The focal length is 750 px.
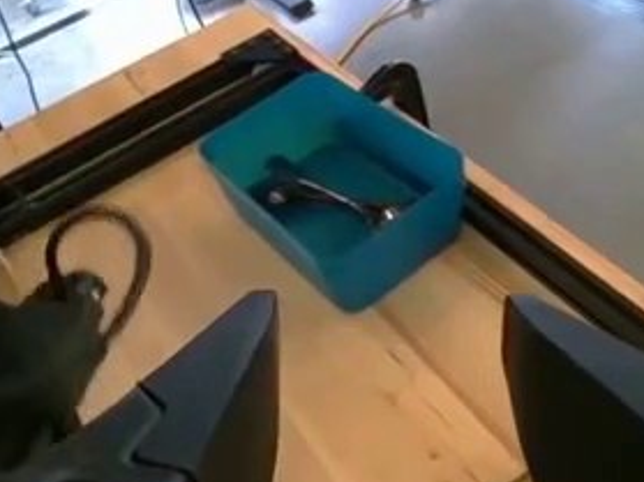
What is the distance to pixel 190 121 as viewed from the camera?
0.70 meters

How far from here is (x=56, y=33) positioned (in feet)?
9.17

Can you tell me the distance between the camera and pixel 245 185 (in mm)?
619

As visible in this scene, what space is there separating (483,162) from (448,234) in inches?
53.99

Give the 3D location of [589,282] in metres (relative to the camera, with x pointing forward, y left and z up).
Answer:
(0.479, -0.173, -0.026)

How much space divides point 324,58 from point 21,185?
304 mm

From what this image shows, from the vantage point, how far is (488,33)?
221.6cm

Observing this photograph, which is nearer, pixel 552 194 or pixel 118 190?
pixel 118 190

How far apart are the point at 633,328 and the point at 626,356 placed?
1.306 feet

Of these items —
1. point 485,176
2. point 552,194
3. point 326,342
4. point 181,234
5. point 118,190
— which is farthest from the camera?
point 552,194

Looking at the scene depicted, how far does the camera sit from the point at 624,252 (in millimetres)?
1568

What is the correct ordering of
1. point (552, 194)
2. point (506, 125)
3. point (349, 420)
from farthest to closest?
1. point (506, 125)
2. point (552, 194)
3. point (349, 420)

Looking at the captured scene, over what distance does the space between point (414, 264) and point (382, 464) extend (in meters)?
0.14

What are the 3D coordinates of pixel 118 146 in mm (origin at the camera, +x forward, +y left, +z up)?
(703, 190, 90)

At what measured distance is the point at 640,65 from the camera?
1.95m

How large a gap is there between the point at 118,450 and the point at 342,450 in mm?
410

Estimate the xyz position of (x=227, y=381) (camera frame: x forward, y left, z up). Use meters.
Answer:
(0.076, 0.009, -0.014)

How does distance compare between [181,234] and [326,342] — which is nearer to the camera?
[326,342]

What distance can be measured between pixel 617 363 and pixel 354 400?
1.331 ft

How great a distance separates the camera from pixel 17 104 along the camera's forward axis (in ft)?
8.20

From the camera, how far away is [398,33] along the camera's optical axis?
233.4 centimetres

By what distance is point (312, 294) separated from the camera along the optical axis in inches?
21.39

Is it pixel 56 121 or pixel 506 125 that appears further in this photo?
pixel 506 125
